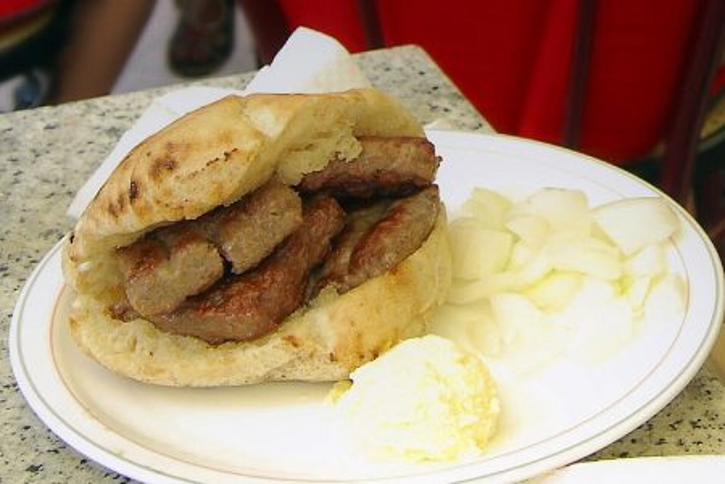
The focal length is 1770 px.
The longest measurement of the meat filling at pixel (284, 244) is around 5.3 inches.
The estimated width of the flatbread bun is 5.9 inches.
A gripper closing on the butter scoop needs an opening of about 2.3 inches.
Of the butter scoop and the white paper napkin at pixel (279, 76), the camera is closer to the butter scoop.
